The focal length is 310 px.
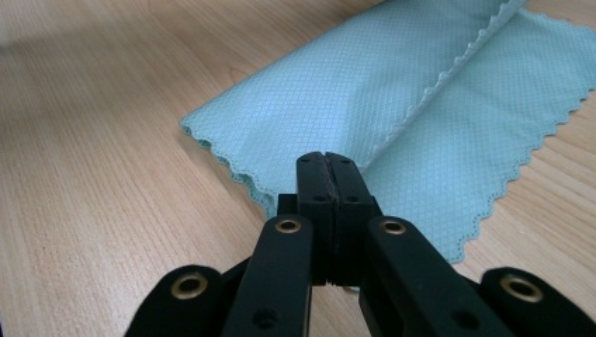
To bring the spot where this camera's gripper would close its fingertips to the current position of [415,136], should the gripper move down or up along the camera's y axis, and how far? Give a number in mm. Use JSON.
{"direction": "up", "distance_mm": 23}

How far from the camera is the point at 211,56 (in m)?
0.199

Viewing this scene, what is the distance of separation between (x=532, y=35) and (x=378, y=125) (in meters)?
0.153

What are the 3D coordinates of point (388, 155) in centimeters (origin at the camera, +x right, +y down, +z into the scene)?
(4.4, -0.6, 14.7)

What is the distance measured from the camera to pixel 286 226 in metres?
0.074

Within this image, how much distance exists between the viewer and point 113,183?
143 millimetres

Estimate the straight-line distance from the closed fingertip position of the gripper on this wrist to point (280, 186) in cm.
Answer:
2.1

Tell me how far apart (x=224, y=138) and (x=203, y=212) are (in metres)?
0.034

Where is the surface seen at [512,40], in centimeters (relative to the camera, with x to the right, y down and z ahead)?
(14.8, -8.9, 20.9)

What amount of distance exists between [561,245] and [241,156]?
0.138 m

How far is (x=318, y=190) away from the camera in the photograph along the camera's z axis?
8.5cm

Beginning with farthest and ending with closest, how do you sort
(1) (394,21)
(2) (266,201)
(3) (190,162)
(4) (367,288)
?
(1) (394,21) → (3) (190,162) → (2) (266,201) → (4) (367,288)

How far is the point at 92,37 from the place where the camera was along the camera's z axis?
0.212 metres

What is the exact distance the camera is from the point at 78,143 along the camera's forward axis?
0.157 meters

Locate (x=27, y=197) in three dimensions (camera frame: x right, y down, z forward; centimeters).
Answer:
(-12.3, 1.3, 13.9)

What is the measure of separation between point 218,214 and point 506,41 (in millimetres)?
221

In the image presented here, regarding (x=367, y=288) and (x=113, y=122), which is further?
(x=113, y=122)

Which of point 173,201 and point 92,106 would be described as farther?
point 92,106

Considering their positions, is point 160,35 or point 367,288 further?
point 160,35

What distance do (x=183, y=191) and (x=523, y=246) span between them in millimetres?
148

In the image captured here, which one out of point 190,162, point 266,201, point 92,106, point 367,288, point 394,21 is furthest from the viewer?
point 394,21

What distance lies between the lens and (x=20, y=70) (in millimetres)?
191

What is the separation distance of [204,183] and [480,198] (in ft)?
0.413

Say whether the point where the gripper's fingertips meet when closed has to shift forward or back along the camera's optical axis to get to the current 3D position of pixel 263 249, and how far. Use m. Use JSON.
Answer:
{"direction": "back", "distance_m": 0.048}

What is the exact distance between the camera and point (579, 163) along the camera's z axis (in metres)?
0.148

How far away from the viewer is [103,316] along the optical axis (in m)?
0.110

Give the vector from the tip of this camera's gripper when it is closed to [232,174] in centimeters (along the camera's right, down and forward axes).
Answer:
(-3.7, -0.4, 2.3)
